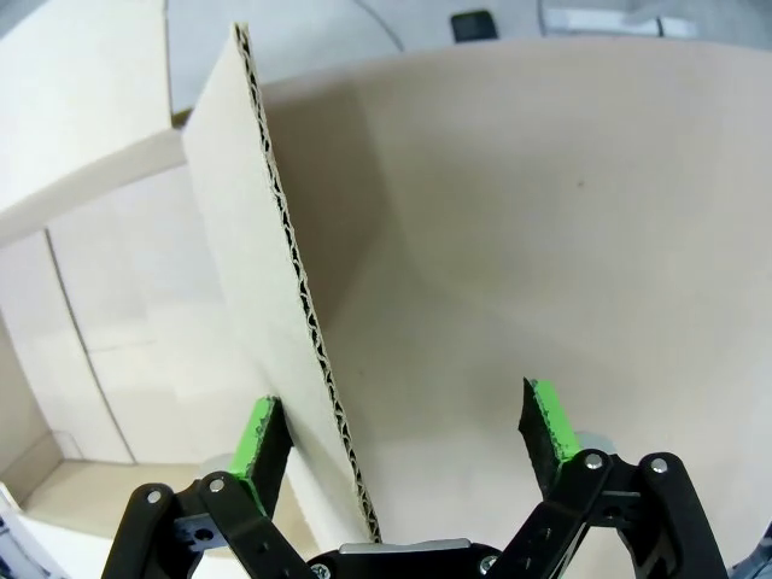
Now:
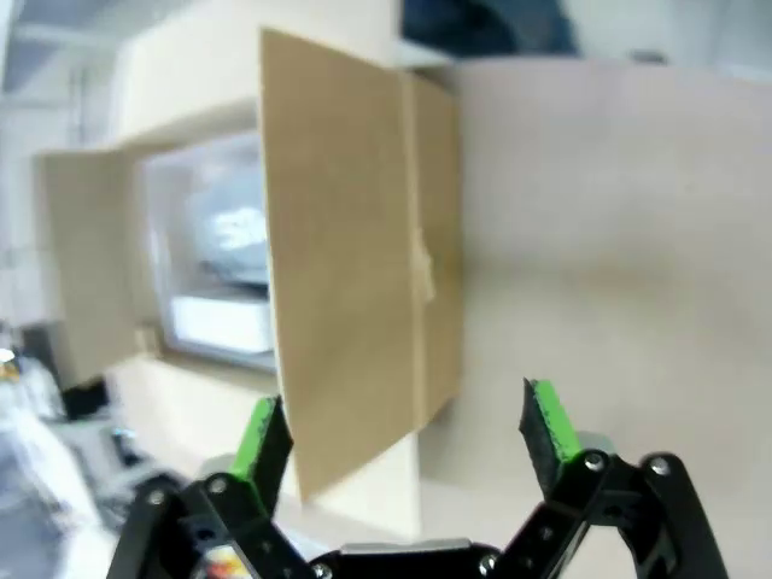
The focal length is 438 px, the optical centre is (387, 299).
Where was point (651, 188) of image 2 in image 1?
[533, 197]
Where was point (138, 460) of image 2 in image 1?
hidden
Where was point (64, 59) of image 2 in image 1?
out of view
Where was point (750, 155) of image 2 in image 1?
[649, 130]
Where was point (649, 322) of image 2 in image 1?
[555, 348]
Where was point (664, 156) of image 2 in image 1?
[543, 153]
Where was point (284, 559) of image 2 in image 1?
on the gripper
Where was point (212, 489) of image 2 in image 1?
on the gripper
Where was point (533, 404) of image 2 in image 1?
on the gripper
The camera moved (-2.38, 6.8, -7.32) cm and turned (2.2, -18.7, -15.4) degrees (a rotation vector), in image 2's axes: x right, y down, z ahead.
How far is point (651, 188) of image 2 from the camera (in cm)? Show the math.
In image 1: (533, 197)
Lens distortion: too large to triangulate
Estimated depth ≈ 28.7 cm
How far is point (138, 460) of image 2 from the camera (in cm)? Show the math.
In image 1: hidden, so can't triangulate
Estimated depth ≈ 173.0 cm
